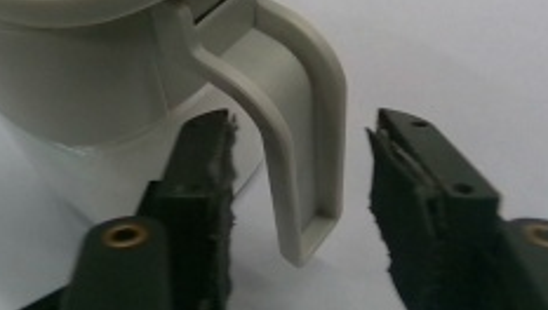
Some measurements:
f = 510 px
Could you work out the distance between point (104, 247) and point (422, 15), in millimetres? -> Approximately 208 millimeters.
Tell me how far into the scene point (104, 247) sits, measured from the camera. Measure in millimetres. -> Approximately 69 millimeters.
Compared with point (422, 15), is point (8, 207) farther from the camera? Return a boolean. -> False
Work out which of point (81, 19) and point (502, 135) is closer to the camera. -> Point (81, 19).
